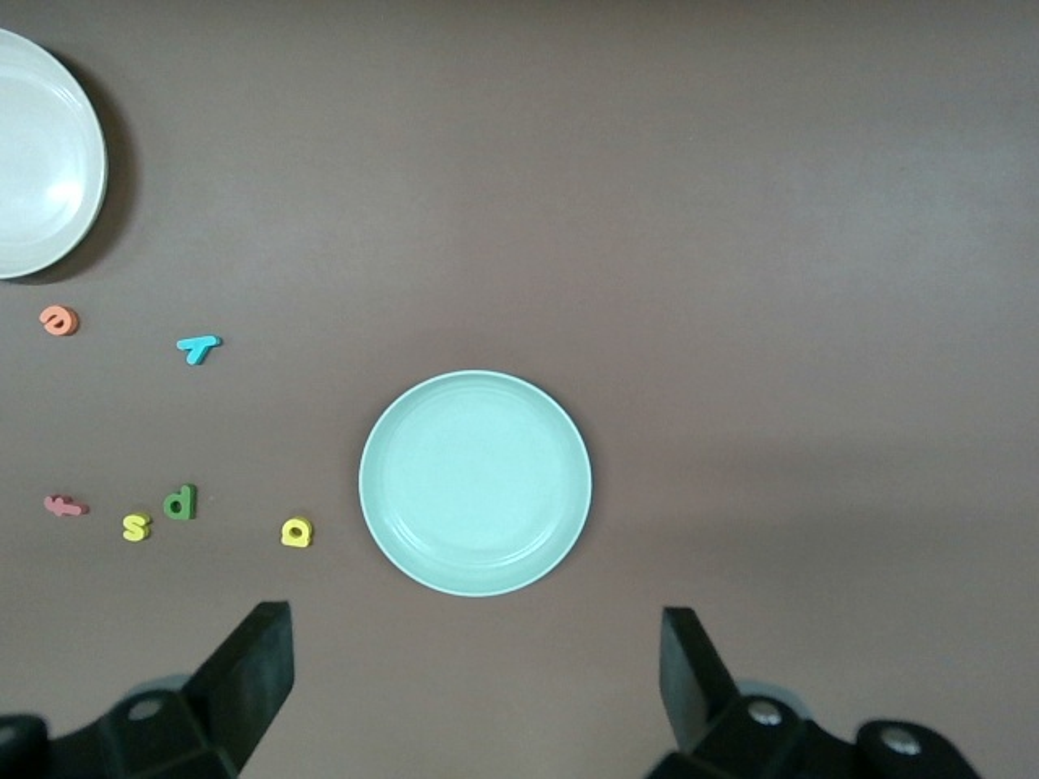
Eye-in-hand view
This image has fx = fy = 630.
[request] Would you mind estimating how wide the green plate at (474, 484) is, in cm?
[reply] 20 centimetres
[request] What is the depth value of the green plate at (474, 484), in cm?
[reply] 56 centimetres
